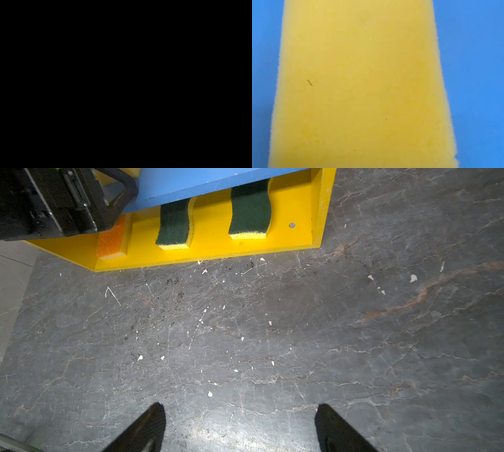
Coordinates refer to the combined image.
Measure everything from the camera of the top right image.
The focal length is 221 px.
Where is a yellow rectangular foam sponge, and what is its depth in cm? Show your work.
Location: (361, 72)
Edges: (279, 70), (441, 71)
Span in pixels = √((441 - 279)² + (71 - 70)²) = 162 px
True span ≈ 6.8 cm
Distance = focal length × true span / span in pixels = 221 × 6.8 / 162 = 9.3 cm
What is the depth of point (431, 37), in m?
0.10
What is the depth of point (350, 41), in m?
0.10
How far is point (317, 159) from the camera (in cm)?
8.1
